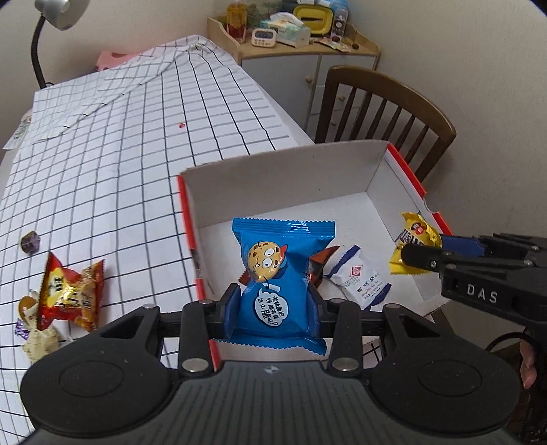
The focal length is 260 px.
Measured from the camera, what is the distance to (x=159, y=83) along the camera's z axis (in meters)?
0.571

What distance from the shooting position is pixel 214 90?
1.791 ft

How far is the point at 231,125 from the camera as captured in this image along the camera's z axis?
47.2cm

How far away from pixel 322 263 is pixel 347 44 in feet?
3.113

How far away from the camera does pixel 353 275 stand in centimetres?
30.1

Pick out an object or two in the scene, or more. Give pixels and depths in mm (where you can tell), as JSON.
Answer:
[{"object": "blue cookie packet", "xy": [279, 274], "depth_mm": 126}, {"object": "dark cube candy", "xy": [29, 241]}, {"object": "checked tablecloth", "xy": [119, 154], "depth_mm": 417}, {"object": "red snack bag", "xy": [68, 291], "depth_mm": 218}, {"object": "red-and-white box", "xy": [283, 174], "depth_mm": 312}, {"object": "white sachet", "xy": [359, 277], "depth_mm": 300}]

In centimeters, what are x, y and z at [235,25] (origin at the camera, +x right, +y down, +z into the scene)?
(-11.6, -65.2, 62.9)

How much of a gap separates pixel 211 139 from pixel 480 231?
92.8 centimetres

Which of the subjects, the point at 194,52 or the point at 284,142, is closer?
the point at 284,142

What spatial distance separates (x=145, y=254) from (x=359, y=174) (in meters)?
0.324

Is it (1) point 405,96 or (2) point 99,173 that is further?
(1) point 405,96

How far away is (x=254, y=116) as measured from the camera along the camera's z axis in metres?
0.490

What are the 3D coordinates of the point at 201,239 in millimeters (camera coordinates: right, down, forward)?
(-93, 15, 334)

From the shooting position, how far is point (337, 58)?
0.754 m

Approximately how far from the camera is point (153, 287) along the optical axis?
296mm

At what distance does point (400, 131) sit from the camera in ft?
2.486

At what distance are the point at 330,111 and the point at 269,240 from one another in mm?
815

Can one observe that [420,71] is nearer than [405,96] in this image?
No
